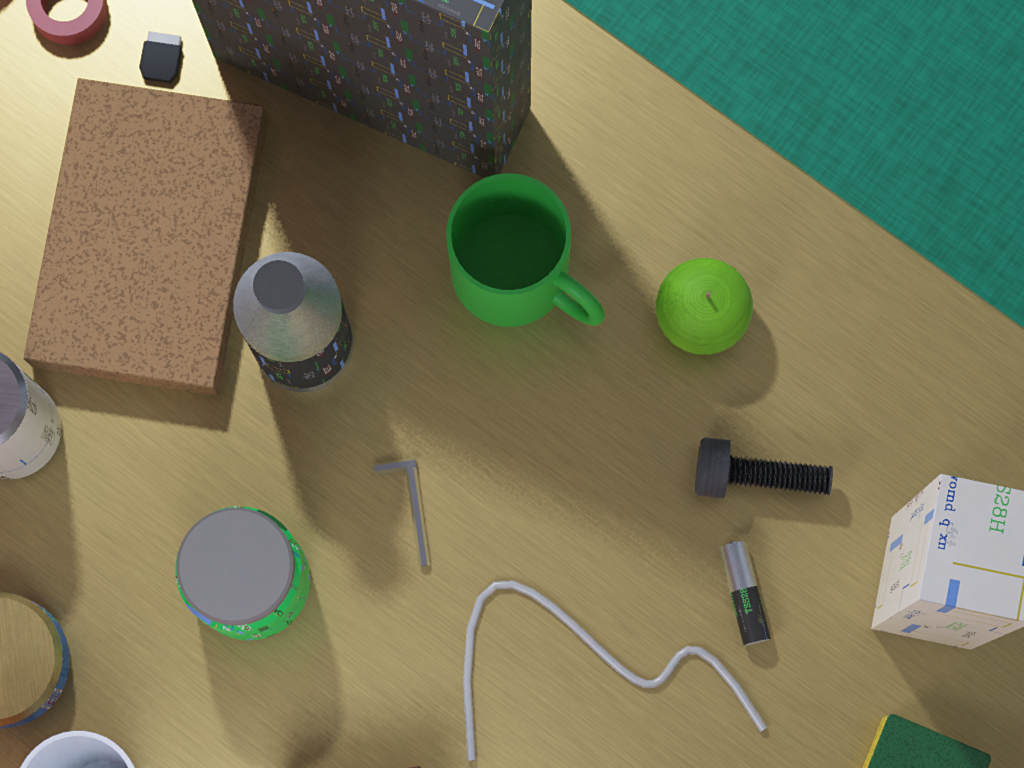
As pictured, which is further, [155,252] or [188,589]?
[155,252]

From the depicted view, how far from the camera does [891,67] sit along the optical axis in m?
2.32

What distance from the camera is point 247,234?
166.9 cm

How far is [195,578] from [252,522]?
48 millimetres

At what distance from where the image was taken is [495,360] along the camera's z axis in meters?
1.66

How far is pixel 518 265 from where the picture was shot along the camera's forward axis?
1.66 metres

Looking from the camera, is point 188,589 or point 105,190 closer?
point 188,589

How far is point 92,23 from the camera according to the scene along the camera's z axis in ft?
5.50

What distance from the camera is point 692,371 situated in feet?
5.42

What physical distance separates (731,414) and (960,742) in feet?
0.84

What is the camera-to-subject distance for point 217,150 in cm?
164.8

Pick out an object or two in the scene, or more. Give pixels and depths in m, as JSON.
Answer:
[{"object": "mug", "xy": [514, 253], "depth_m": 1.664}, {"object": "plug", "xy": [161, 57], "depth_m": 1.684}]

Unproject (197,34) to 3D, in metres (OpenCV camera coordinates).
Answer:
(-0.212, -0.236, 1.696)

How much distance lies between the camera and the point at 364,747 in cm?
161.0

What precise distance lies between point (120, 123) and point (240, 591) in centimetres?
33.3

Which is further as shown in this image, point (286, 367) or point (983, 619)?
point (286, 367)

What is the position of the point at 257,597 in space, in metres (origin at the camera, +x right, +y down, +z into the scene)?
(-0.155, 0.130, 1.533)

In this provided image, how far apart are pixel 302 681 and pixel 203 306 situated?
0.25 meters
